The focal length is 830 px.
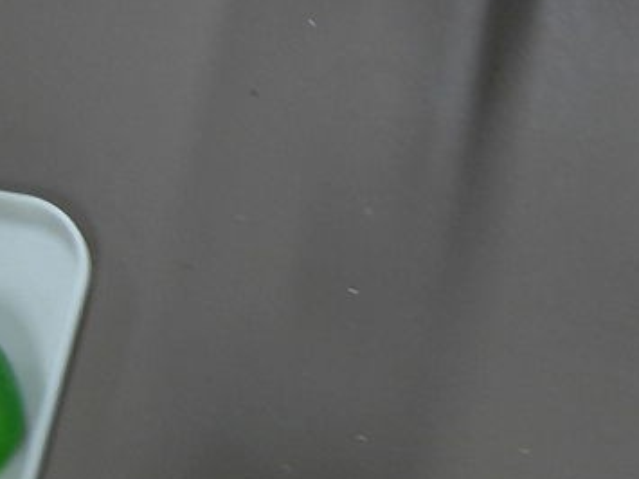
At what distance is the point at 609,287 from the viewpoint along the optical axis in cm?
35.5

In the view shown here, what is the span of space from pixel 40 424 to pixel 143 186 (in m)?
0.112

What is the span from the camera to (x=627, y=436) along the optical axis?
0.341m

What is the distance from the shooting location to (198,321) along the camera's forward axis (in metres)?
0.375

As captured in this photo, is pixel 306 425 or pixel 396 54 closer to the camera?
pixel 306 425

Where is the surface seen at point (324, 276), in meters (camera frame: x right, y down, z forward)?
(0.003, 0.016, 0.372)

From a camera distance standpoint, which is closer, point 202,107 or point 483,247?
point 483,247

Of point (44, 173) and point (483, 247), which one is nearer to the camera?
point (483, 247)

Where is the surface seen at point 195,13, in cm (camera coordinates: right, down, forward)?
(-5.8, -10.7, 40.8)

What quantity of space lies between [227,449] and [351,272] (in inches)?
3.65

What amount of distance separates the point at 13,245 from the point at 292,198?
126 millimetres

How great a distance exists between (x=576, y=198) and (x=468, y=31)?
0.094 metres

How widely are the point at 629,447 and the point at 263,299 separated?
171 millimetres

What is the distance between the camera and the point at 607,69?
0.377 meters

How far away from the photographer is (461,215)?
0.371 meters

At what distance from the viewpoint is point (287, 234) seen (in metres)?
0.379

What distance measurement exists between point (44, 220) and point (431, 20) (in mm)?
198

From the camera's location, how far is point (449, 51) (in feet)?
1.274

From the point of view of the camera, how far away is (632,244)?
0.358 m

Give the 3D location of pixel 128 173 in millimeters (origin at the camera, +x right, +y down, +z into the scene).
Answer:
(-86, -30, 394)

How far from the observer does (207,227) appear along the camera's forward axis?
15.12 inches
